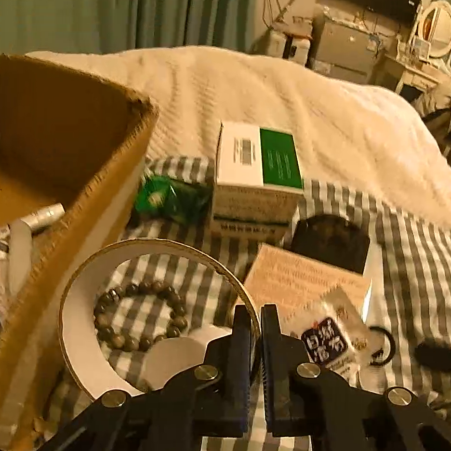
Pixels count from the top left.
Estimate the cardboard box @ <259, 185>'s real width, not how big it looks in the image. 2.9 inches
What distance is there between the green packet @ <163, 196> and the cardboard box @ <259, 185>? 4.2 inches
Guess the length of the cardboard box @ <259, 185>. 4.3 inches
Which is nearer in depth, the white tape roll @ <93, 375> or the cardboard box @ <259, 185>? The white tape roll
